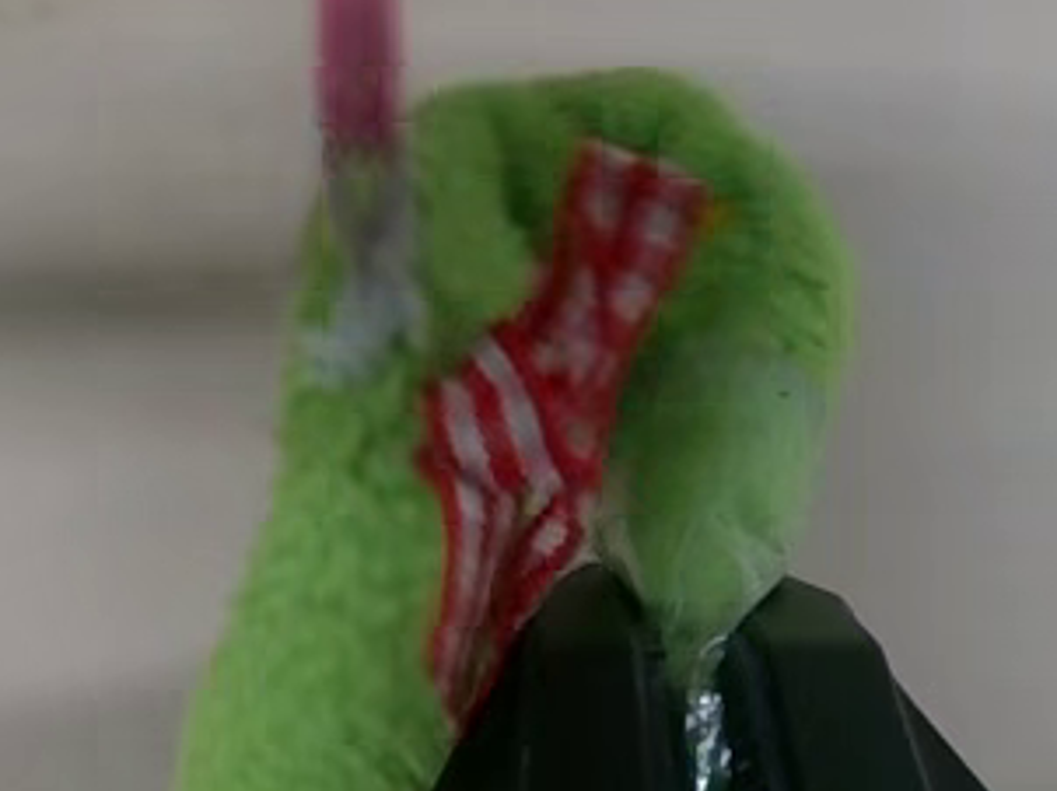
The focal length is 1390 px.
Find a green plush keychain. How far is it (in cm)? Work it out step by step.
Position in the image: (572, 309)
Edge pixels: (281, 464), (794, 529)
Size in the image = √((794 − 281)² + (529 − 464)²) = 517 px
Real size ≈ 3.3 cm
Depth = focal length × real size ÷ size in the image = 1390 × 3.3 ÷ 517 = 8.9 cm
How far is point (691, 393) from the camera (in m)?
0.086
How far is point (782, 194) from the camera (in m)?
0.088
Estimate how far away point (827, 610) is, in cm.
8.1
